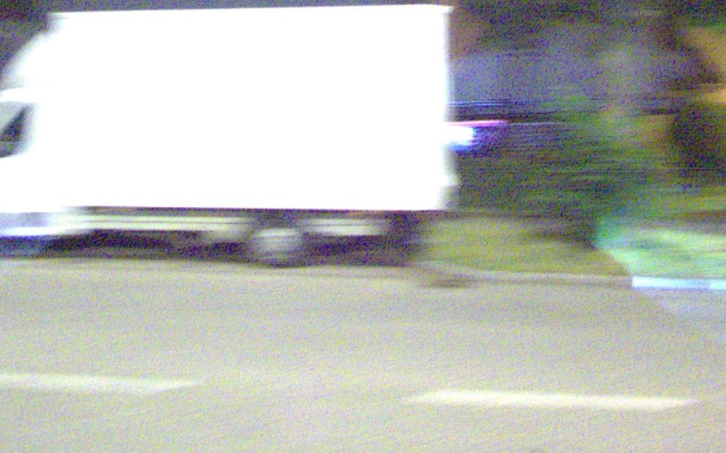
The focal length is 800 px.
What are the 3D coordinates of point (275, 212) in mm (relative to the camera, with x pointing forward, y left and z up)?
(9561, 1058, 165)

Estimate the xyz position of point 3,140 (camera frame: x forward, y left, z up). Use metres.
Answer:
(9.72, 4.53, 1.04)

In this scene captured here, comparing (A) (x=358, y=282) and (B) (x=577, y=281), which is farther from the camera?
(B) (x=577, y=281)

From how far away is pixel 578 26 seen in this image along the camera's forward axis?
2227 cm

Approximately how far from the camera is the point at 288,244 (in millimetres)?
9650

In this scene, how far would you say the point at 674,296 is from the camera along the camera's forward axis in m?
8.23

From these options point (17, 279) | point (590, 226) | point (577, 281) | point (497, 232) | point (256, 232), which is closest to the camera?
point (17, 279)

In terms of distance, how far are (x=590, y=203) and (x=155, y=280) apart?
5.42 meters

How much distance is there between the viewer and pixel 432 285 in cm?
843

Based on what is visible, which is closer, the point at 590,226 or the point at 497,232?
the point at 590,226

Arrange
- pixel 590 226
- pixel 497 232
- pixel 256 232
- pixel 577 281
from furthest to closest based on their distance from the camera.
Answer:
1. pixel 497 232
2. pixel 590 226
3. pixel 256 232
4. pixel 577 281

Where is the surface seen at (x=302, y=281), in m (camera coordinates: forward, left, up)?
(8.57, 0.66, -0.55)

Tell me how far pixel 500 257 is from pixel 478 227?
177cm

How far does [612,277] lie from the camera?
9.02 meters

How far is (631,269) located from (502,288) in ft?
5.75

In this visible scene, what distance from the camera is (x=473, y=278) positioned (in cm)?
901

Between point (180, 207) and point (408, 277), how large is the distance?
3086 mm

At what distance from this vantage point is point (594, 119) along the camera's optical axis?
982 centimetres

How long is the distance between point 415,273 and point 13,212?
5.10 meters

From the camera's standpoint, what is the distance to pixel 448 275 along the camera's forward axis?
9184 mm

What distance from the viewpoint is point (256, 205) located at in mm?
9561

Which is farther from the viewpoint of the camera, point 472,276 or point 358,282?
point 472,276

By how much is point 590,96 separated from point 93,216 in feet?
21.6
